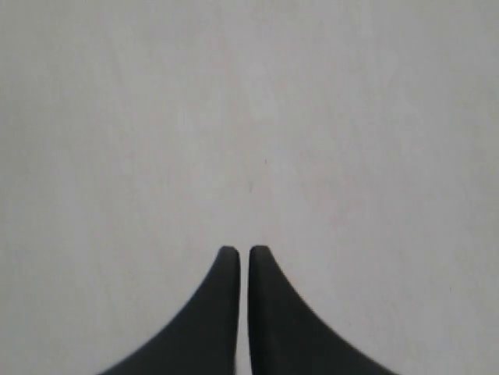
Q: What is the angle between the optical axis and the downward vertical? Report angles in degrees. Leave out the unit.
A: 4
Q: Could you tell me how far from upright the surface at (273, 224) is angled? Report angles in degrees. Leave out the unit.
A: 90
